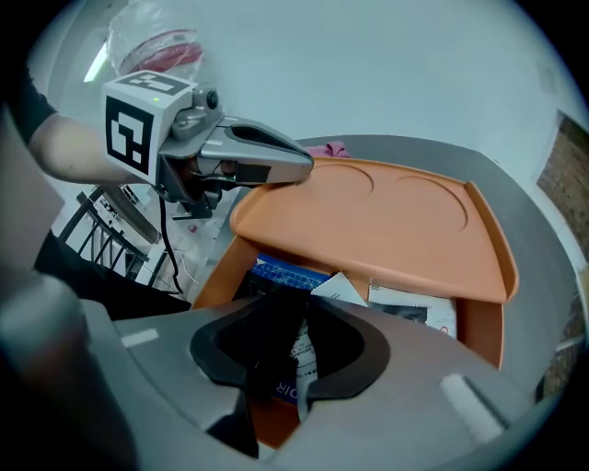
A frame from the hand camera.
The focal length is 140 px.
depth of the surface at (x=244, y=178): 117 mm.
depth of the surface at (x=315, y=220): 107 mm.
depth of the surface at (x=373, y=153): 327 mm.
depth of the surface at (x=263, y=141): 133 mm.
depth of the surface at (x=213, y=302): 104 mm.
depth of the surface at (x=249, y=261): 142 mm.
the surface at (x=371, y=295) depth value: 113 mm.
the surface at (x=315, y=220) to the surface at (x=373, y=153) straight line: 365 mm.
